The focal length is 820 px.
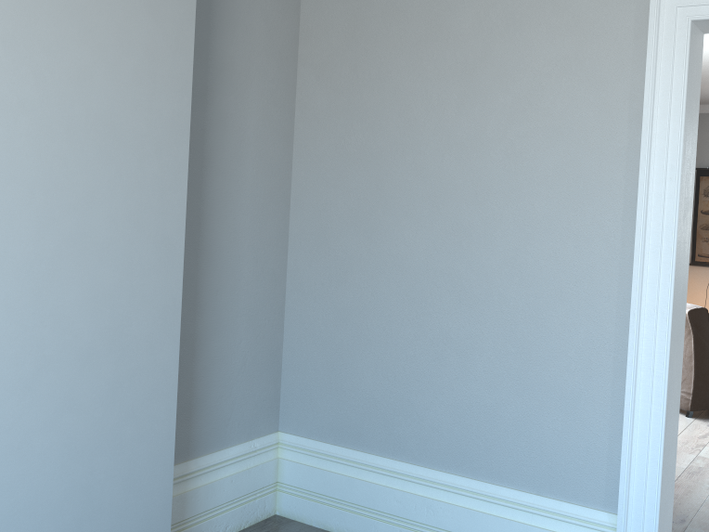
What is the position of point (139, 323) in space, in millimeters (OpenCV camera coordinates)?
(-678, 181, 2633)

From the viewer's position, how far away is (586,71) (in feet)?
9.53

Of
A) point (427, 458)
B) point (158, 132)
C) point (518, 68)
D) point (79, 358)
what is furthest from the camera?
point (427, 458)

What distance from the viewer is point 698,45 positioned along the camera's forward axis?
9.22ft

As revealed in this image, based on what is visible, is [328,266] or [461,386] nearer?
[461,386]

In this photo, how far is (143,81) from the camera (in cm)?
255

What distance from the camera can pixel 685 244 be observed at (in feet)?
9.40

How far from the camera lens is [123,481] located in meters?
2.64

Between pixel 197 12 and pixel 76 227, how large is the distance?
1112 mm

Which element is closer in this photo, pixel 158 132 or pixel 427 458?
pixel 158 132

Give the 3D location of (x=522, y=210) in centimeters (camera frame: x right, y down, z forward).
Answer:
(63, -21, 306)

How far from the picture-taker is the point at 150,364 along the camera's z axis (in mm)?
2688

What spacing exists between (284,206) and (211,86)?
67 cm

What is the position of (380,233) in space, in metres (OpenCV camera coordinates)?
(0.11, -0.14, 3.41)

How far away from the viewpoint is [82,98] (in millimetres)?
2367

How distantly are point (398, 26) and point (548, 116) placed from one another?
0.77m

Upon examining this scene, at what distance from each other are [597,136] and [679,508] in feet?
6.92

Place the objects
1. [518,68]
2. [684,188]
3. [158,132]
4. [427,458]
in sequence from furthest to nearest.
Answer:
1. [427,458]
2. [518,68]
3. [684,188]
4. [158,132]

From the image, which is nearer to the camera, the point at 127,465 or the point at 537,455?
the point at 127,465

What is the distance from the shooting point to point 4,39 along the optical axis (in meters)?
2.15

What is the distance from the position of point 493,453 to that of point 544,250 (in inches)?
31.7

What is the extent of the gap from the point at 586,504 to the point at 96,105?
2142mm

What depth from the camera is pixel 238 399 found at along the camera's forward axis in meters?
3.50
